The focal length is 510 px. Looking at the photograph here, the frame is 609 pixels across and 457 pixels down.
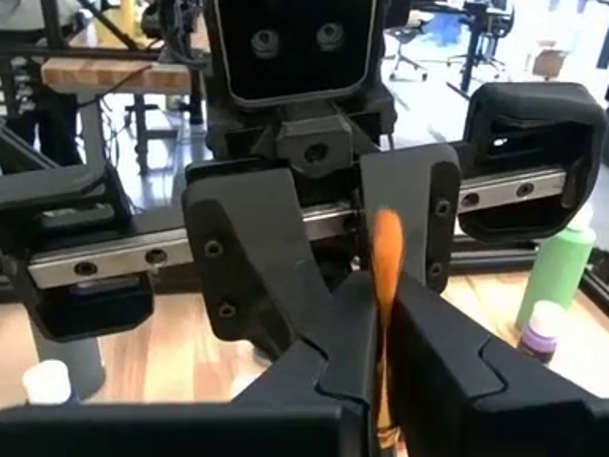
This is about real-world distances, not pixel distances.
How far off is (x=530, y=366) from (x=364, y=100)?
4.47 inches

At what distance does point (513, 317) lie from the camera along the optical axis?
1.965ft

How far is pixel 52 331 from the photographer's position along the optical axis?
0.17 metres

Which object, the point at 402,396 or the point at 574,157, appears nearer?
the point at 402,396

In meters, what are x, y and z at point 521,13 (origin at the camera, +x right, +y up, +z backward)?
(2.008, 1.993, -4.554)

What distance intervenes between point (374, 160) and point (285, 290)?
42 mm

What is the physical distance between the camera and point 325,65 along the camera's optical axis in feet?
0.49

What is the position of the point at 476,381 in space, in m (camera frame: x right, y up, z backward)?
(0.021, -0.019, -0.062)

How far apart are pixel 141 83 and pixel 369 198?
145.9 centimetres

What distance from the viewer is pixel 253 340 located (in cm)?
15.9

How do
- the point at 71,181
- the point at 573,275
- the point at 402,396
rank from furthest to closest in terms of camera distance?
the point at 573,275 > the point at 71,181 > the point at 402,396

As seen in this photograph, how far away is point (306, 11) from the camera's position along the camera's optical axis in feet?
0.44

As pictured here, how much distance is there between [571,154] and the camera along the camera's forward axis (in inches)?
6.50

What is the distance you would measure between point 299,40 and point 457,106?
4.32 metres

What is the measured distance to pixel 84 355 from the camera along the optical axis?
0.45m

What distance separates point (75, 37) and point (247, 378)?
1480mm

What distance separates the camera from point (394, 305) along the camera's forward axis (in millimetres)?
92

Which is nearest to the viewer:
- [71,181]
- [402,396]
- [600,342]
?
[402,396]

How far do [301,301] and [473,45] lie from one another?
499.0cm

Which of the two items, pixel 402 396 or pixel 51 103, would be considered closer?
pixel 402 396

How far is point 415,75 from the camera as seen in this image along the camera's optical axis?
192.23 inches

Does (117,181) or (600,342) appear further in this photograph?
(600,342)

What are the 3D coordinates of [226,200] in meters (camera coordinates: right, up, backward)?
(-0.019, 0.007, -0.133)
